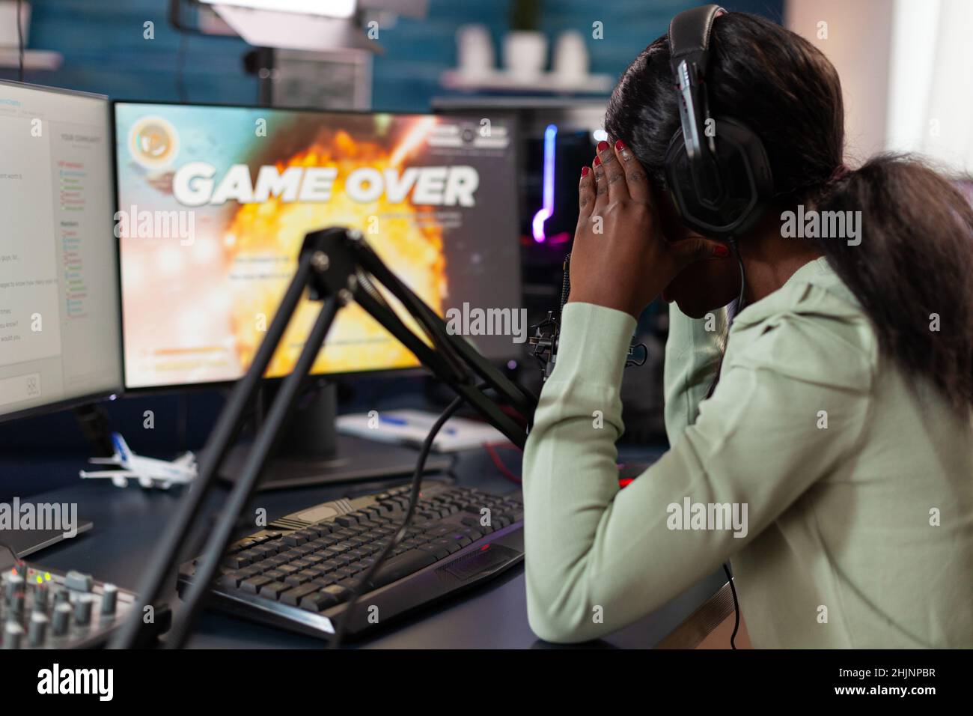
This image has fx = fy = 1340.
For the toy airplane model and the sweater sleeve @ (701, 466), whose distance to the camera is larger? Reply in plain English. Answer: I'd go with the toy airplane model.
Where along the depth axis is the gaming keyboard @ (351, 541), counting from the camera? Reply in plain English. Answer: 147 cm from the camera.
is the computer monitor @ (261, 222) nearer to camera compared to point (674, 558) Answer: no
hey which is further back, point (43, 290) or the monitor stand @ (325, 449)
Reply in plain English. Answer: The monitor stand @ (325, 449) is deeper.
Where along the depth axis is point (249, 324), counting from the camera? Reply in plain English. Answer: That's 182 cm.
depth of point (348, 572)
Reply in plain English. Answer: Somewhere near 140 cm.
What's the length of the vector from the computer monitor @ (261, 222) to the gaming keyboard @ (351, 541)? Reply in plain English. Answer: 53 cm
